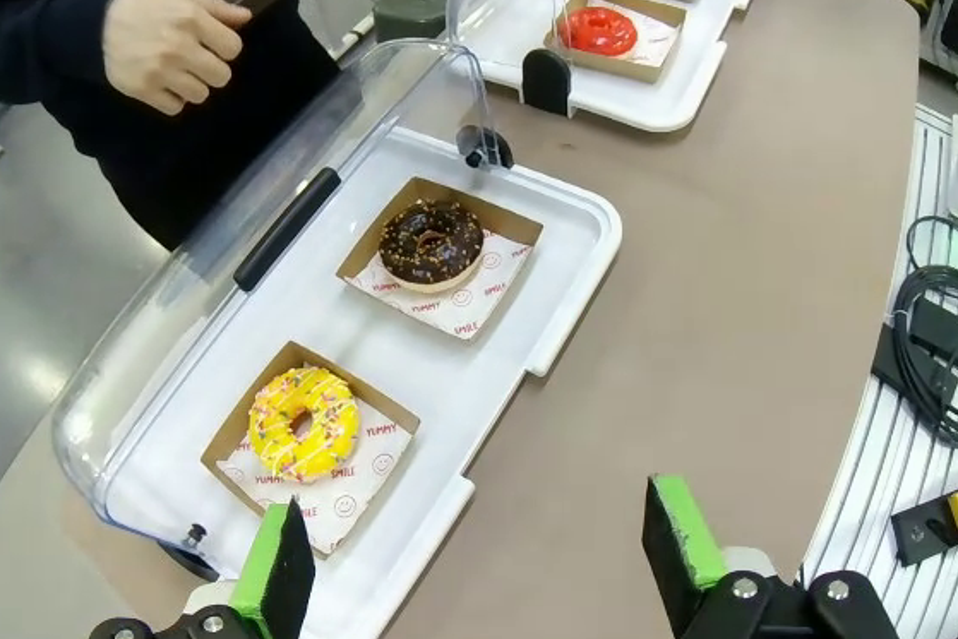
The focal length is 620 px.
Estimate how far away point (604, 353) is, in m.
0.505
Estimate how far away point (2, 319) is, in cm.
190.5
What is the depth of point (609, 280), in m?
0.537
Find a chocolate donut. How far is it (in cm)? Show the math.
Location: (432, 244)
Endpoints: (379, 246), (480, 246)
Span in the image = 480 - 379 = 101 px
Actual span ≈ 9.0 cm
Depth = focal length * actual span / span in the image = 620 * 9.0 / 101 = 55.2 cm
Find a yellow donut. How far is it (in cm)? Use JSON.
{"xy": [314, 391], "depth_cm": 48.5}
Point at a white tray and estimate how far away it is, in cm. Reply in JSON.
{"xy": [455, 382], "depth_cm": 50.6}
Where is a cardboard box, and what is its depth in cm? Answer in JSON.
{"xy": [672, 14], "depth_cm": 67.8}
